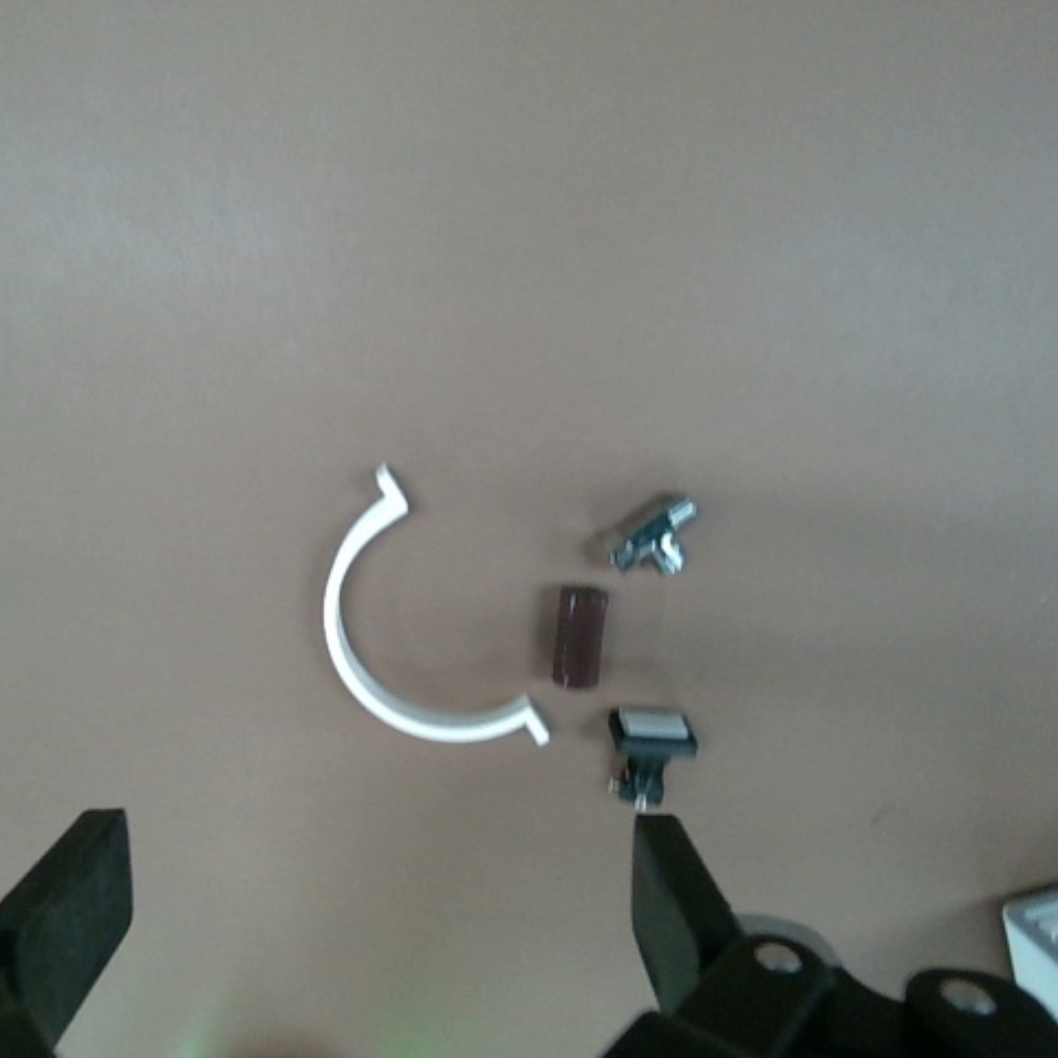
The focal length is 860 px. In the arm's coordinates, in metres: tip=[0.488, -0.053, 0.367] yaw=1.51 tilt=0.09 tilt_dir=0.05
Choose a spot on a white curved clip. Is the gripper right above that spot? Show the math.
White curved clip: at (419, 721)
Going straight down, the gripper lands at: (412, 531)
Offset right in the picture ≈ 0.002 m
Offset up in the picture ≈ -0.119 m
Picture right, in the arm's axes = (cos(yaw), sin(yaw)) = (cos(1.51), sin(1.51)) = (0.061, 0.998)
Picture up, in the arm's axes = (-sin(yaw), cos(yaw)) = (-0.998, 0.061)
Move = offset right * picture right + offset up * picture up = 0.002 * (0.061, 0.998) + (-0.119) * (-0.998, 0.061) = (0.119, -0.005) m
New position = tip + move = (0.488, -0.053) + (0.119, -0.005) = (0.607, -0.058) m
Length of the move = sqrt(0.119^2 + (-0.005)^2) = 0.119 m
Lined up (within 0.02 m)? 0.119 >= 0.02, so no
